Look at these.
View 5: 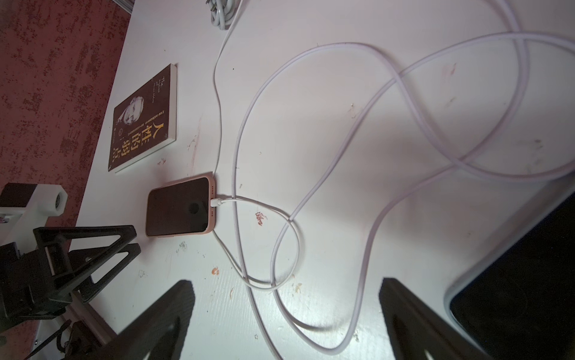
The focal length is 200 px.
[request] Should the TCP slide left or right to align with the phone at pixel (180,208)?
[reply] Left.
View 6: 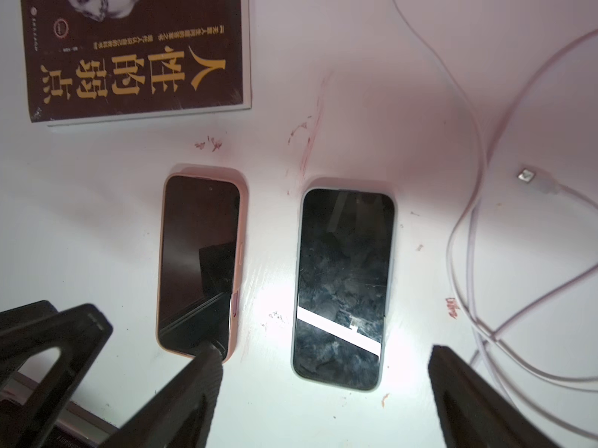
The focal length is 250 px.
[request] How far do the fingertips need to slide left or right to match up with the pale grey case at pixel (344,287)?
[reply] Right: 1.7 cm.
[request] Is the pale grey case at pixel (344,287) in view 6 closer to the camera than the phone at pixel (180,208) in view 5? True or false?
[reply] True.
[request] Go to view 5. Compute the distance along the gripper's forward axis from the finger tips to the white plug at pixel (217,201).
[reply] About 16.5 cm.
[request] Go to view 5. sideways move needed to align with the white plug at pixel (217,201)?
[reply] Left: 9.1 cm.
